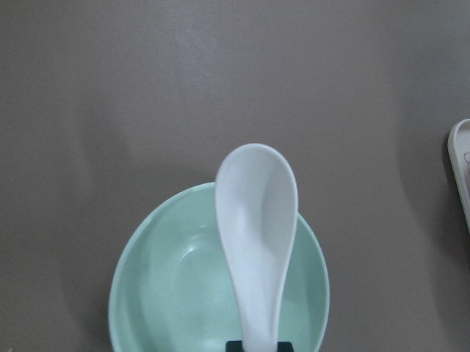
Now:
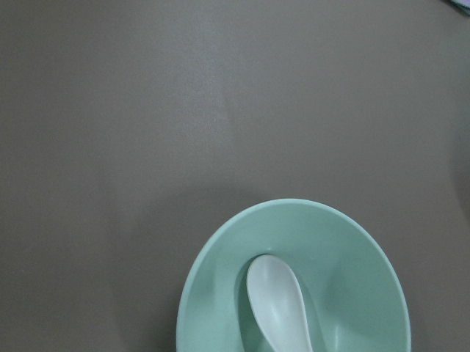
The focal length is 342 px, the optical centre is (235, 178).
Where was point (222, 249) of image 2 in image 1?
[161, 228]
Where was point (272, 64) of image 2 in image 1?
[225, 42]
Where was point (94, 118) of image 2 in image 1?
[38, 97]
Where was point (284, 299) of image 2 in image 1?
[223, 271]
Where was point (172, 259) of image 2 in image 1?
[119, 235]
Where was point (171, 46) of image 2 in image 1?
[119, 22]
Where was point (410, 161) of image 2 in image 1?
[357, 140]
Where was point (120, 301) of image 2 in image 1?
[68, 274]
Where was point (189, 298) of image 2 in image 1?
[123, 275]
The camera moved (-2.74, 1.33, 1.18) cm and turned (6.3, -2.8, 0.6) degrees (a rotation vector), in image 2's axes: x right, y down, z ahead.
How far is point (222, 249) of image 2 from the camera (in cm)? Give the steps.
Same point in image 1: (161, 228)
Lens distortion: small
With the camera's turn undone = (161, 228) rotated by (-6.3, 2.8, -0.6) degrees = (178, 267)
Parallax in x = 178 - 222 = -44 px
Pixels from centre = 178 - 235 = -57 px
Depth = (focal length × move right - pixels from centre × move ahead) / parallax = (342 × (-2.74) - (-57) × 1.18) / (-44) = (-937.08 - (-67.26)) / (-44) = -869.82 / (-44) = 19.8 cm
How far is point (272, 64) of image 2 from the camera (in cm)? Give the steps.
Same point in image 1: (225, 42)
Lens distortion: small
With the camera's turn undone = (225, 42) rotated by (-6.3, 2.8, -0.6) degrees = (241, 84)
Parallax in x = 241 - 272 = -31 px
Pixels from centre = 241 - 235 = 6 px
Depth = (focal length × move right - pixels from centre × move ahead) / parallax = (342 × (-2.74) - 6 × 1.18) / (-31) = (-937.08 - 7.08) / (-31) = -944.16 / (-31) = 30.5 cm
